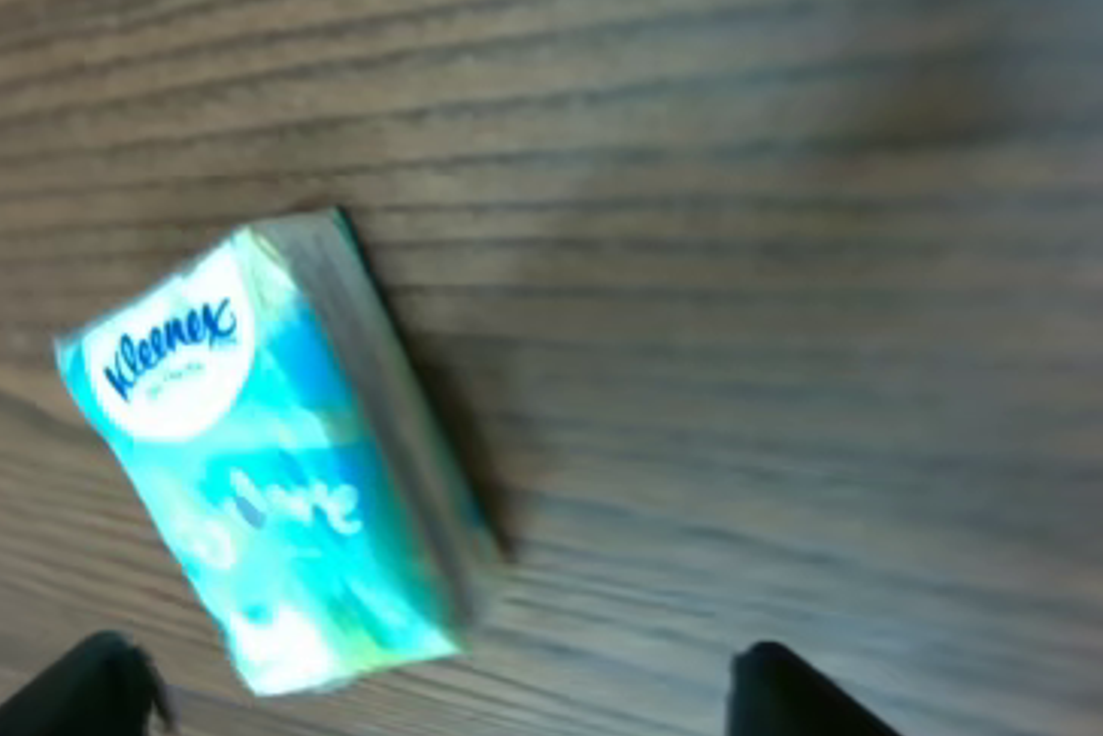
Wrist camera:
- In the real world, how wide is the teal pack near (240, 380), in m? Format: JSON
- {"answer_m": 0.05}
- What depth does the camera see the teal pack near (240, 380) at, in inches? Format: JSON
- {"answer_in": 6}
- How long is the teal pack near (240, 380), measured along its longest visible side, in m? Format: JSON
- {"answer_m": 0.07}
